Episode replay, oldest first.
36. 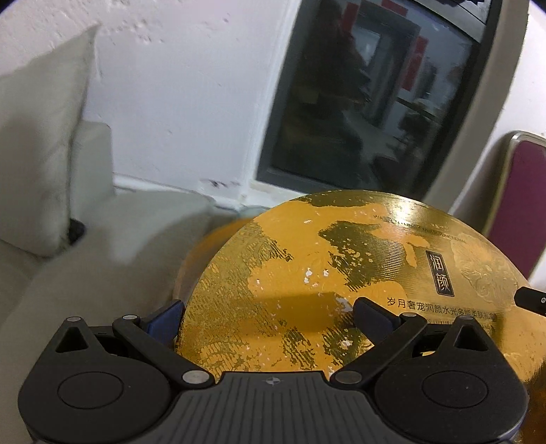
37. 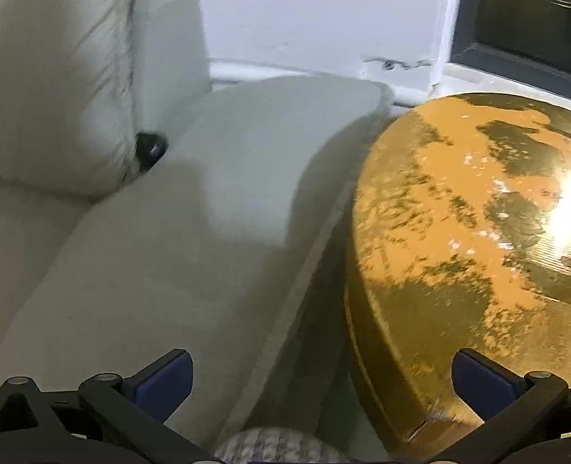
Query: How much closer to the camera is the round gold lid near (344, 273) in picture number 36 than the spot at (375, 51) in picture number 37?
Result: 33.0 cm
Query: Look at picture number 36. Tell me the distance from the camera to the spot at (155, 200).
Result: 47.6 cm
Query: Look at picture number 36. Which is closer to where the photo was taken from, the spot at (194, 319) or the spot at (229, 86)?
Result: the spot at (194, 319)
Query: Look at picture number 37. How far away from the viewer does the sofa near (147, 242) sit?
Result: 34.2 cm
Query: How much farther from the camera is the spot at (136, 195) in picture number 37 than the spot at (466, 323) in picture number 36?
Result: 32.4 cm
